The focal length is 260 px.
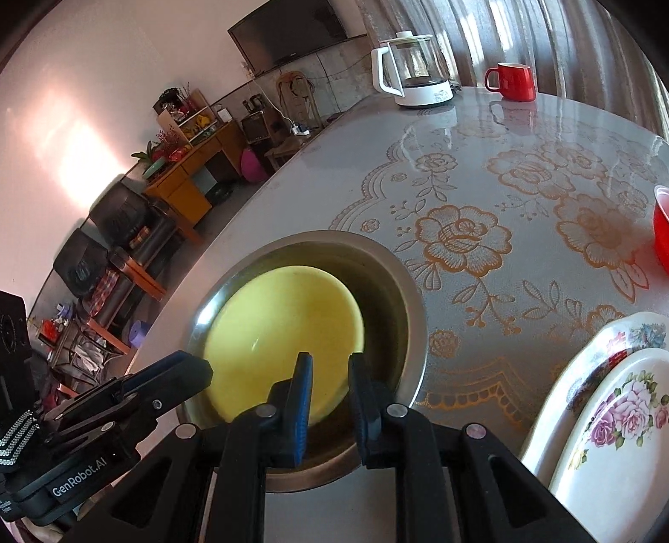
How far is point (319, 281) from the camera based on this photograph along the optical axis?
169mm

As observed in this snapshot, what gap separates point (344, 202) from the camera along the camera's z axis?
1.013 ft

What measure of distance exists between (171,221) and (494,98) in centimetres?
254.2

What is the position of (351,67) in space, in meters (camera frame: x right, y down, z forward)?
(0.134, -1.531, 1.510)

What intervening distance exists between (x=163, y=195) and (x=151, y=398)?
2.522 m

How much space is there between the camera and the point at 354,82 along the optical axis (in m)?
1.609

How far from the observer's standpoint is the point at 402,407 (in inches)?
3.10

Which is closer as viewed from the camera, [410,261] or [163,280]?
[410,261]

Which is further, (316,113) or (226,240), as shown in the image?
(316,113)

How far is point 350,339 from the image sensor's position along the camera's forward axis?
0.145 metres

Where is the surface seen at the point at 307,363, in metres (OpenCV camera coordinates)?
(-0.012, 0.040, 0.108)

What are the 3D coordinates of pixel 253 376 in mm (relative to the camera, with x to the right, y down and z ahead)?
(-58, 75, 172)

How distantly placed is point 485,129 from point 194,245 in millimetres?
2555

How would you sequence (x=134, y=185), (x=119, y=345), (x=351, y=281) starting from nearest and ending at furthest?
1. (x=351, y=281)
2. (x=119, y=345)
3. (x=134, y=185)

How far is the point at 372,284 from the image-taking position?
0.531 feet

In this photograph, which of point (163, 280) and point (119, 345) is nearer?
point (119, 345)

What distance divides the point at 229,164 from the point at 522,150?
9.377 ft

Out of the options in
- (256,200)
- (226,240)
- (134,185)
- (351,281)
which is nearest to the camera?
(351,281)

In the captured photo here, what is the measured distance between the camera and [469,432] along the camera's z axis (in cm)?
6.3

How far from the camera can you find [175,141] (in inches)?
86.19

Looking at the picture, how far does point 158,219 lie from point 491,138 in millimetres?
2629

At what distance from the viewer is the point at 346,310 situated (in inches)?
6.02

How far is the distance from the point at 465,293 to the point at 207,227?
2639 mm
